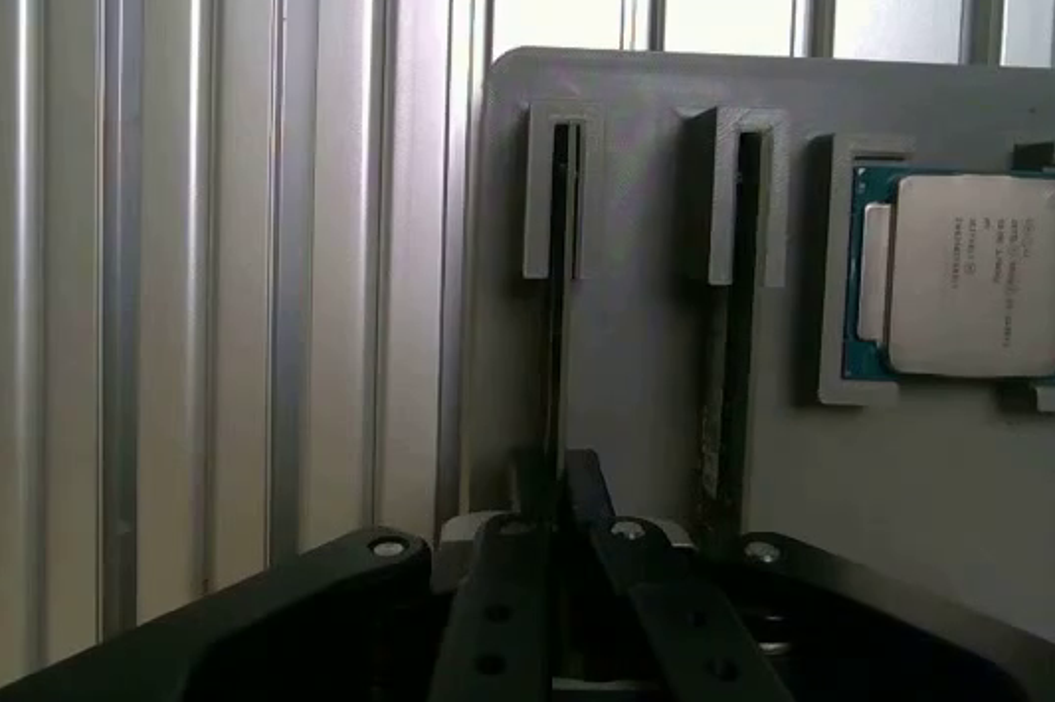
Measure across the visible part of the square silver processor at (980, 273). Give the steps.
Actual span ≈ 4.1 cm
Opposite edges: (975, 376), (986, 176)
Span in pixels = √((986 - 975)² + (376 - 176)²) = 200 px
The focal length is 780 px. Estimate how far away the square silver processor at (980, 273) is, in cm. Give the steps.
Depth = focal length × actual span / span in pixels = 780 × 4.1 / 200 = 16.0 cm
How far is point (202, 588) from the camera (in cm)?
18.4
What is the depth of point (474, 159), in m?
0.180
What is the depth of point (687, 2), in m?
0.179
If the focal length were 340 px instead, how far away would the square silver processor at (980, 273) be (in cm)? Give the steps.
Depth = focal length × actual span / span in pixels = 340 × 4.1 / 200 = 7.0 cm
